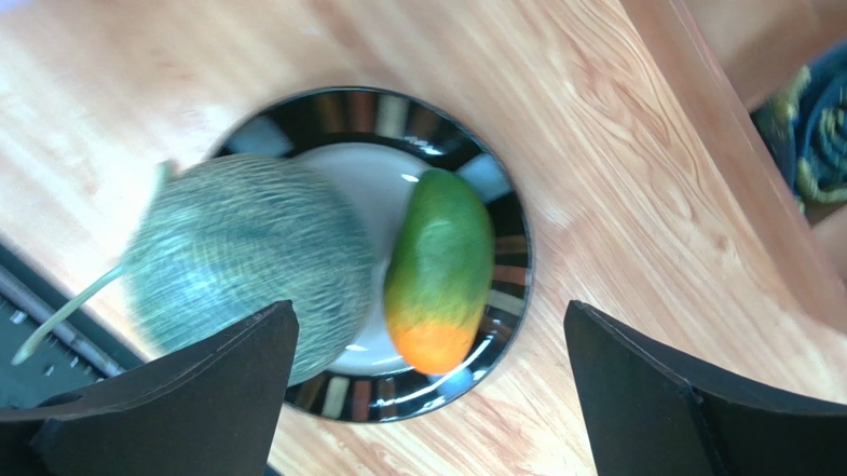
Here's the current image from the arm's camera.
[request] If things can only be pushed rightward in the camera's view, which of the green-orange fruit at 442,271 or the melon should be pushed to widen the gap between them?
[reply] the green-orange fruit
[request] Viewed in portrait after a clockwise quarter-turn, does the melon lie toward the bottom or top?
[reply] top
